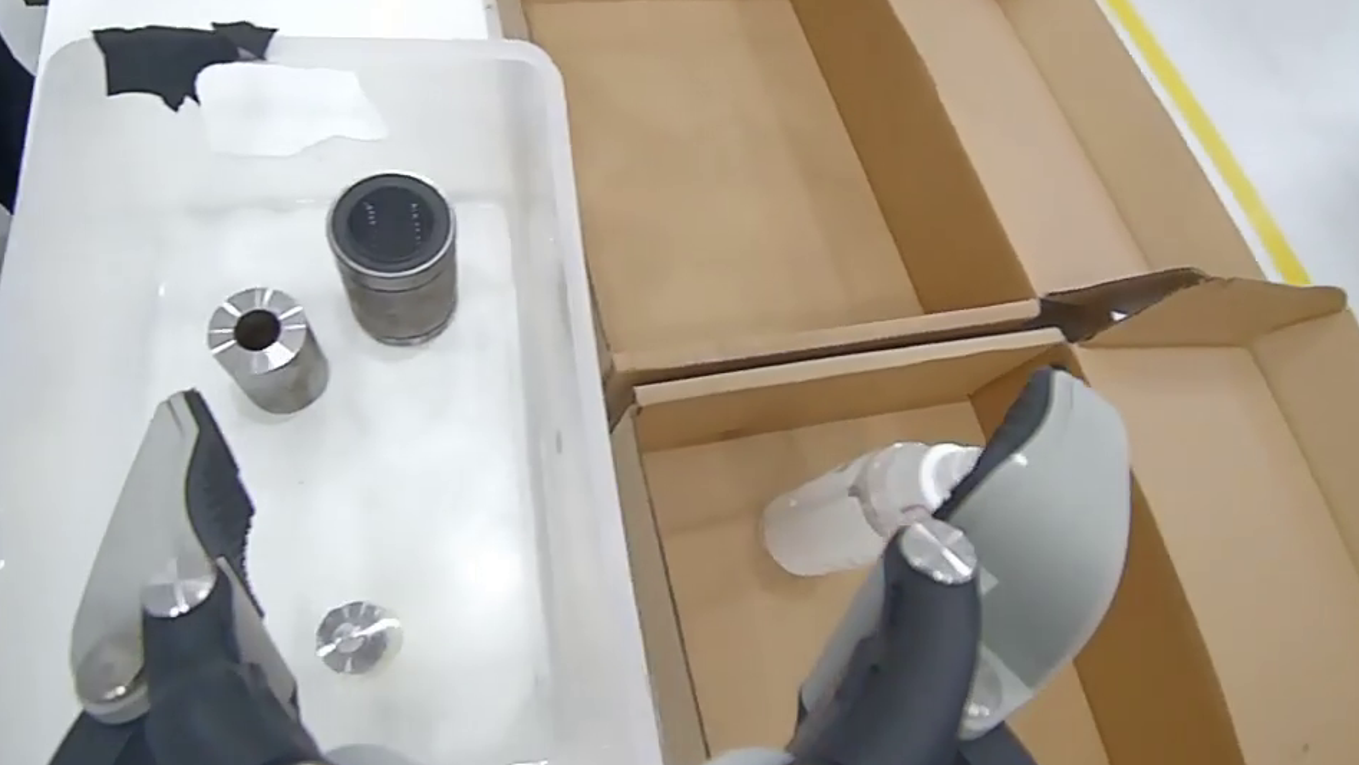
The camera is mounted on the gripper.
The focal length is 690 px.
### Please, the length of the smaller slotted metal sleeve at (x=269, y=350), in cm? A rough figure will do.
It measures roughly 6 centimetres.

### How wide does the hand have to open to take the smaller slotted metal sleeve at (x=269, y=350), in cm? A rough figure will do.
I'd put it at 4 centimetres.

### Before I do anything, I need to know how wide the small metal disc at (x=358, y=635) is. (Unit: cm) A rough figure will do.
Probably around 3 centimetres.

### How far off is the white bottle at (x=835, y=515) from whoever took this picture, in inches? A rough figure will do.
I'd estimate 10 inches.

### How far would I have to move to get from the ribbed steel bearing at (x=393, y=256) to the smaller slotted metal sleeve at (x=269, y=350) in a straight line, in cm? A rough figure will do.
It comes to 6 centimetres.

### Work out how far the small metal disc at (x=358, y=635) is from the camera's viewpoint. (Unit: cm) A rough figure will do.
Approximately 23 centimetres.

